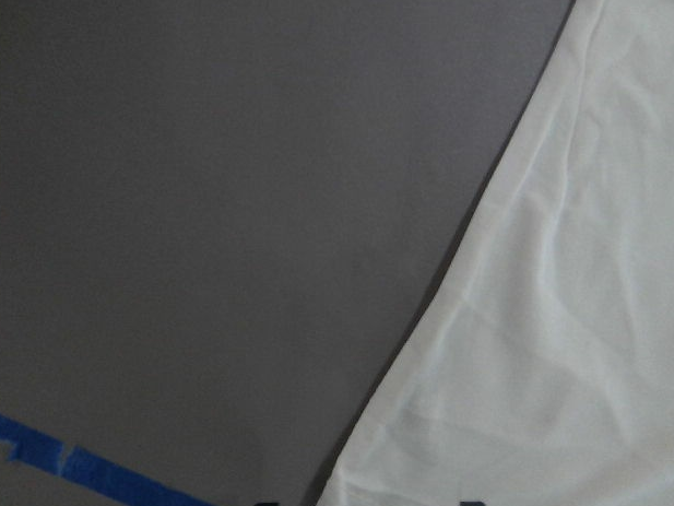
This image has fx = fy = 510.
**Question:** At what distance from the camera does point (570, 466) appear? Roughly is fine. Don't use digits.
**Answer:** One hundred eighty-four millimetres

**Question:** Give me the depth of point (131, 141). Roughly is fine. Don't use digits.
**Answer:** One hundred fifty-one millimetres

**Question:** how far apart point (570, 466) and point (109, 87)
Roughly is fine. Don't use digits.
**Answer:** Two hundred millimetres

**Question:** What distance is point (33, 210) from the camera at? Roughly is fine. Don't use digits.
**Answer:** One hundred forty-seven millimetres

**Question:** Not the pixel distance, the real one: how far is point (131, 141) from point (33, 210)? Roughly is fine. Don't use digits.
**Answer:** Thirty-five millimetres

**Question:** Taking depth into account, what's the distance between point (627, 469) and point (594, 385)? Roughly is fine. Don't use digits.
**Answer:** Thirty-six millimetres

